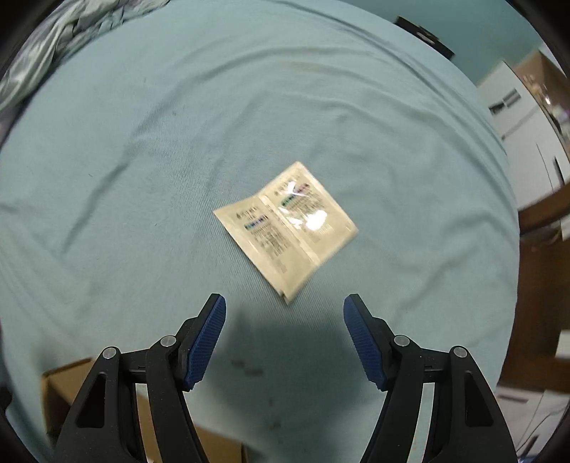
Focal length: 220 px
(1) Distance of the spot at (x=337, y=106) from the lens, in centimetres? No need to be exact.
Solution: 21 cm.
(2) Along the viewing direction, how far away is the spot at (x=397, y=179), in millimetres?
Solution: 201 mm.
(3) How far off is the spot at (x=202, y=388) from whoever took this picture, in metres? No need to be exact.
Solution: 0.14 m.
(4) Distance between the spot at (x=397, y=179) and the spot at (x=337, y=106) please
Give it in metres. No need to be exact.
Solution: 0.10 m.
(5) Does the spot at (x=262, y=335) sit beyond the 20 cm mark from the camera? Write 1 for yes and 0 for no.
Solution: 0
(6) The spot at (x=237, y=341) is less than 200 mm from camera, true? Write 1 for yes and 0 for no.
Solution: 1
